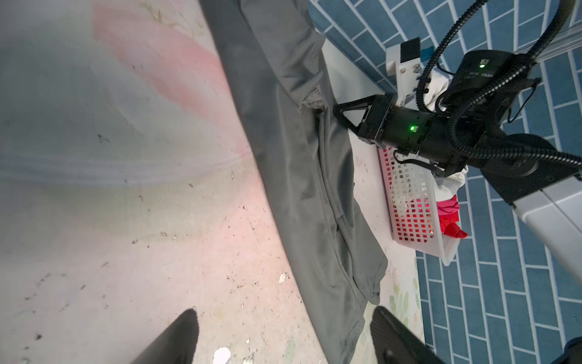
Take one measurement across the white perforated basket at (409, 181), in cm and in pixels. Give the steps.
Real span ≈ 10.7 cm
Opposite edges: (390, 216), (435, 197)
Apparent span = sqrt((435 - 390)^2 + (216 - 197)^2) = 49 px
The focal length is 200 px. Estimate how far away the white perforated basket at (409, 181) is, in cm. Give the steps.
Distance from the camera = focal length * real span / apparent span = 200 * 10.7 / 49 = 43.7 cm
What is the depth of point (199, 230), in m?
0.204
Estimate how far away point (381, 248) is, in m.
0.471
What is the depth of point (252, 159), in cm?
25.5
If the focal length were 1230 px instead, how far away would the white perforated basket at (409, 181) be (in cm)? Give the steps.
Distance from the camera = focal length * real span / apparent span = 1230 * 10.7 / 49 = 268.6 cm
